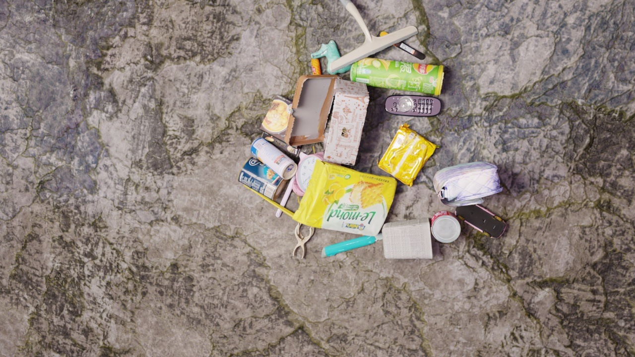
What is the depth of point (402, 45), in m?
1.115
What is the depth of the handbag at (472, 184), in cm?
102.8
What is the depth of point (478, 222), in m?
1.086
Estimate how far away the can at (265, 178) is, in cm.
119.4
